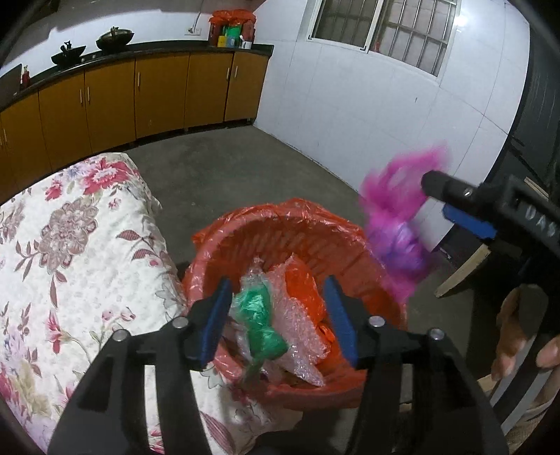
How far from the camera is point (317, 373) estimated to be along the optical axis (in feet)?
0.824

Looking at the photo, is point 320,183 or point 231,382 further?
point 320,183

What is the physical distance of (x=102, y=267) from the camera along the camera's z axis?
0.190 m

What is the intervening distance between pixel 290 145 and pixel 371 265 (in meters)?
1.654

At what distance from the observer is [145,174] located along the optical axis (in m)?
1.127

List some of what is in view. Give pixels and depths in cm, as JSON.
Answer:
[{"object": "red bin", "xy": [244, 237], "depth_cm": 31.0}]

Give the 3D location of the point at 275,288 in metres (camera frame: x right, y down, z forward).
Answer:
(-0.005, 0.087, 0.304)

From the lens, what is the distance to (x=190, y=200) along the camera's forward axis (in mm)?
1053

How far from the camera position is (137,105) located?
3.635 feet

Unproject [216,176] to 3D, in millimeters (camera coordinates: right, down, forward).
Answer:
(-379, -317, 1246)

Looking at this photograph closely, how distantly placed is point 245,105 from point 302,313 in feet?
6.439

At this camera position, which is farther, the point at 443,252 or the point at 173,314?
the point at 443,252

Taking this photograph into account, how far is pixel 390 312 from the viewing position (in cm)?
25.3

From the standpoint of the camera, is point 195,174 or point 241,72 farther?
point 241,72

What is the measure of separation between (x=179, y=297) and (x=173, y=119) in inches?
66.30

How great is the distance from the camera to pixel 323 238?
354 millimetres

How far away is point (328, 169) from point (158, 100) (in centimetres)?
142.3

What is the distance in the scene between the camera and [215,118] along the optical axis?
65.33 inches
